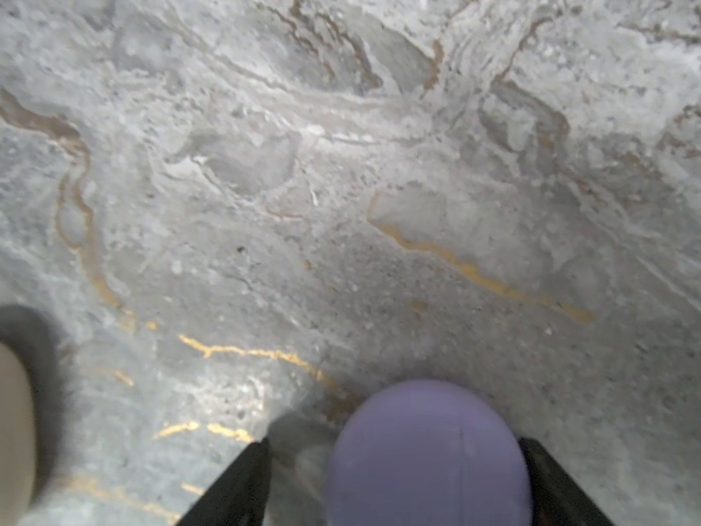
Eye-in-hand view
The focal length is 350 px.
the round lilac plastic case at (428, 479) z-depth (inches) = 3
